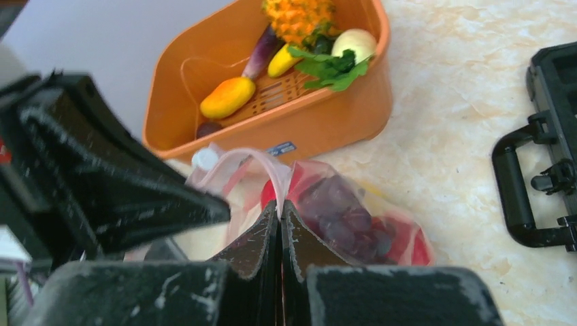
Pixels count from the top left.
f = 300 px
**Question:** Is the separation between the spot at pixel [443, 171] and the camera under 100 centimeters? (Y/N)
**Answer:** Y

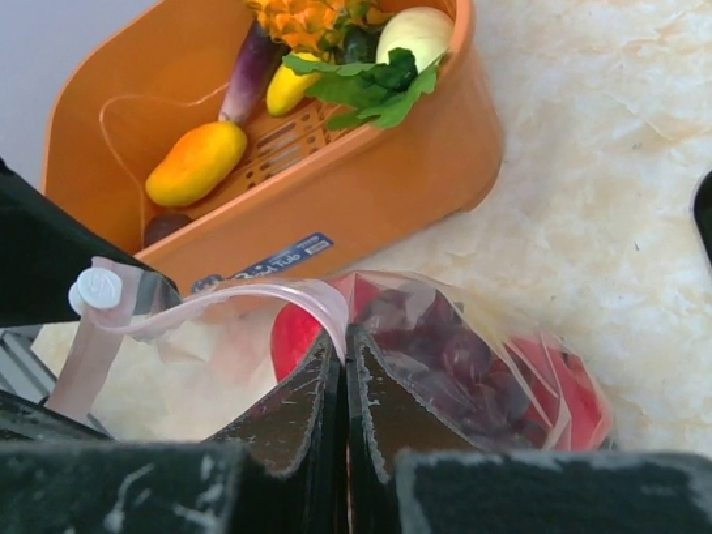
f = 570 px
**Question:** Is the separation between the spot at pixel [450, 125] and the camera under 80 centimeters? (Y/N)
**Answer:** Y

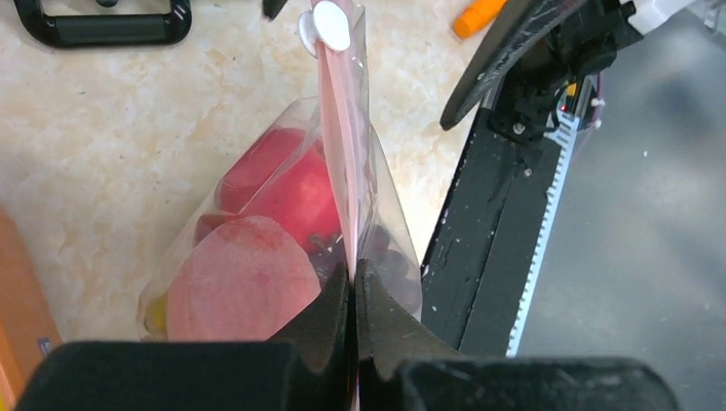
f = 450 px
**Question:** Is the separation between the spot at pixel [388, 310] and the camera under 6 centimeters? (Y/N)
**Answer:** N

